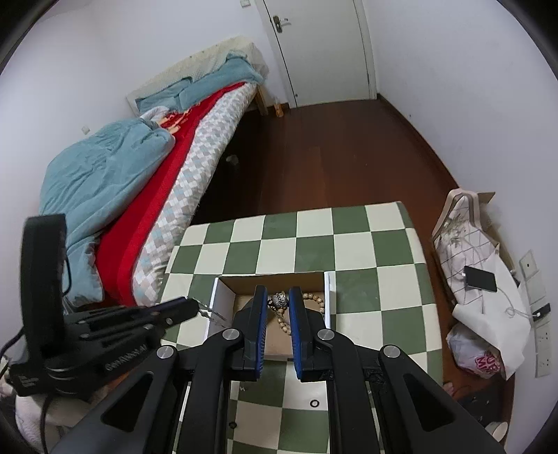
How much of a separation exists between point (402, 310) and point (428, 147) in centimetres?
123.7

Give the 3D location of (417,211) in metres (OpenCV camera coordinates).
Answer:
(0.670, -0.126, 0.868)

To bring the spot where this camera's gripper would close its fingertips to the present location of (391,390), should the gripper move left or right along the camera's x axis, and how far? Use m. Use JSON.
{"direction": "right", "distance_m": 0.032}

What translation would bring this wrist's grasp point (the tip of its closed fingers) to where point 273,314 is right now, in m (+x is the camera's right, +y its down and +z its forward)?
(-0.008, 0.090, 0.210)

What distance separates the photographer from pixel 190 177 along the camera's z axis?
678 millimetres

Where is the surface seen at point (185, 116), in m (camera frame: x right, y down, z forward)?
(-0.637, -0.832, 1.220)

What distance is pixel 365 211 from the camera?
41.5cm

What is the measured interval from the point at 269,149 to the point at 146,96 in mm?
1602

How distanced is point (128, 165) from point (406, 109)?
1.731 m

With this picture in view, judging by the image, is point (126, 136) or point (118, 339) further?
point (126, 136)

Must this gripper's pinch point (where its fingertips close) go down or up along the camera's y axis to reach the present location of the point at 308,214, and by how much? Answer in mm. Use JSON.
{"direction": "up", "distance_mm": 84}

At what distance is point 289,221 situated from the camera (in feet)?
1.478

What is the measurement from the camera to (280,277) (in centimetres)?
31.1

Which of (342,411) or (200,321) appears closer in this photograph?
(342,411)

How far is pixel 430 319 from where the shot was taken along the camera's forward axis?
0.258 m

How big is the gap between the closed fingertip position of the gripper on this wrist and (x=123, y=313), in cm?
14.8

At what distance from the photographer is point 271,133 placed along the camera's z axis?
1626 millimetres

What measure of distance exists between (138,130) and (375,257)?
3.399 ft

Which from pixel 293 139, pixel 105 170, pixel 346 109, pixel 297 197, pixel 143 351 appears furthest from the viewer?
pixel 346 109

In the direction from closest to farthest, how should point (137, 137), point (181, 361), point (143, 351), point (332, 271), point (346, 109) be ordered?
point (181, 361) → point (143, 351) → point (332, 271) → point (137, 137) → point (346, 109)

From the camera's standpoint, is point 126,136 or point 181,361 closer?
point 181,361

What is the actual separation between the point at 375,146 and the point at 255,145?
0.893 meters

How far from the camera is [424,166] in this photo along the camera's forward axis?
3.355 ft

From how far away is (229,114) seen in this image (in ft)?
3.339

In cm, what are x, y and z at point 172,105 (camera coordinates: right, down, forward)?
(-94.2, -117.9, 149.5)

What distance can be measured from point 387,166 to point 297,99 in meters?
1.274

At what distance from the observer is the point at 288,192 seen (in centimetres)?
114.4
